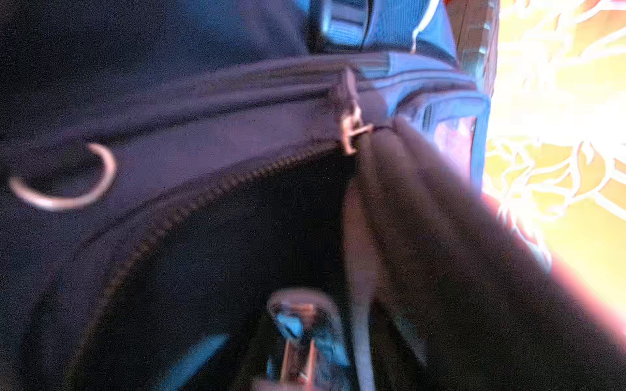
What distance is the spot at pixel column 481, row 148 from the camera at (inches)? 10.3
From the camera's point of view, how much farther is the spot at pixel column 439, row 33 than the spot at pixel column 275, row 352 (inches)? 4.3
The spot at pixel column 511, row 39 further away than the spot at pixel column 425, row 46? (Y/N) Y
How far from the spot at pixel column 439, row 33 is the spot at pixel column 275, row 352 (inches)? 9.4
